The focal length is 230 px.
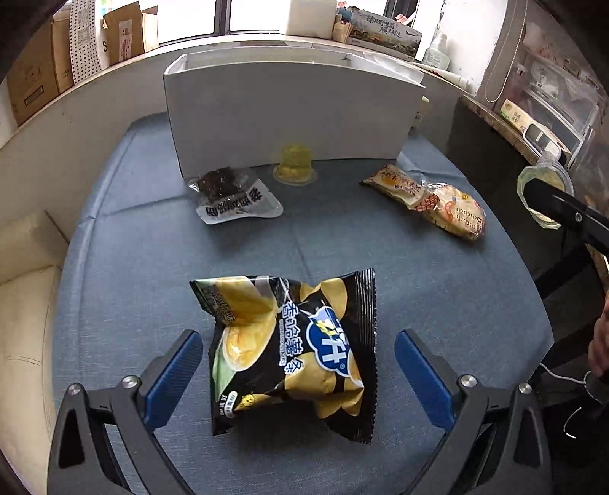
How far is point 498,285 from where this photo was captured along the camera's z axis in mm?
198

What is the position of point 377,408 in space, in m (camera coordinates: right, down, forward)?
(0.051, 0.097, 0.129)

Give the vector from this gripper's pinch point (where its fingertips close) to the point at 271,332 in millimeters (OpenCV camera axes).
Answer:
(-15, 0, -14)

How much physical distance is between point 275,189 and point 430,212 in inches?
6.64

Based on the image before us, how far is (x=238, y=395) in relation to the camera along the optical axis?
9.8cm

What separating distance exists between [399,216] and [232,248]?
0.555ft

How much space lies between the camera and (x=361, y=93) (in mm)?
190

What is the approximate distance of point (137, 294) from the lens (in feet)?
0.487

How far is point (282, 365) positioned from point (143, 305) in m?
0.120

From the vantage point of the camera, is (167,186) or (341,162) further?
(341,162)

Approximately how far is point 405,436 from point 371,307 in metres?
0.103

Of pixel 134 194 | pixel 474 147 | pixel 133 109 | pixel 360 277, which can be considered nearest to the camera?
pixel 360 277

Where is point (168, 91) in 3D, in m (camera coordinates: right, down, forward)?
(-0.111, -0.145, 0.132)

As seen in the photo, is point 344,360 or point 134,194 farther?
point 134,194

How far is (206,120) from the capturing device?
6.78 inches

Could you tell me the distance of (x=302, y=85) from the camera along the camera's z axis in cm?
17.1

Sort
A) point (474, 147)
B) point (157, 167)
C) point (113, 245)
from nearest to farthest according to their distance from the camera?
point (113, 245)
point (157, 167)
point (474, 147)

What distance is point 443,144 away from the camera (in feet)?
1.952

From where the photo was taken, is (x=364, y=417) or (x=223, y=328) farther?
(x=223, y=328)

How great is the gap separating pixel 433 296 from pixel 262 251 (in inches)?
5.96

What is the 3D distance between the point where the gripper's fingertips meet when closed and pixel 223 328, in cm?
4.7

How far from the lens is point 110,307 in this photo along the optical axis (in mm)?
138

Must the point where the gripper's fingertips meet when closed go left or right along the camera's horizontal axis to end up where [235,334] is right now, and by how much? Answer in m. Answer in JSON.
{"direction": "left", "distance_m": 0.037}

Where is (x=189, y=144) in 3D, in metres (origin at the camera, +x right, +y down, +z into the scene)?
(-0.107, -0.116, 0.186)

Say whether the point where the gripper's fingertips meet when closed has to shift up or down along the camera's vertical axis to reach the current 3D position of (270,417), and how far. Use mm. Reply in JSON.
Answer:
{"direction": "down", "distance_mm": 59}

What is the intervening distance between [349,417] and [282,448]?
53 mm

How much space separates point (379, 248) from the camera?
0.653 ft
